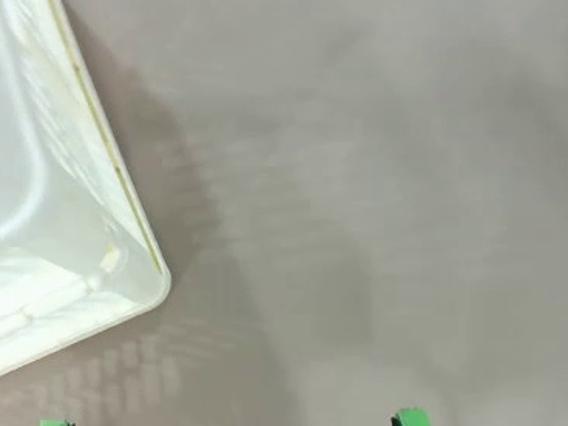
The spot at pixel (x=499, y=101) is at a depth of 31.6 cm.
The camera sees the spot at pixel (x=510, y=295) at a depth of 28.5 cm.
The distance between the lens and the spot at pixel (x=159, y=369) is 27.7 cm.
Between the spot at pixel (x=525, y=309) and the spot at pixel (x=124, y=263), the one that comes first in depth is the spot at pixel (x=124, y=263).
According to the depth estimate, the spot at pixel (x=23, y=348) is 24.6 cm from the camera.
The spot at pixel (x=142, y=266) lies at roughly 24.4 cm from the camera.
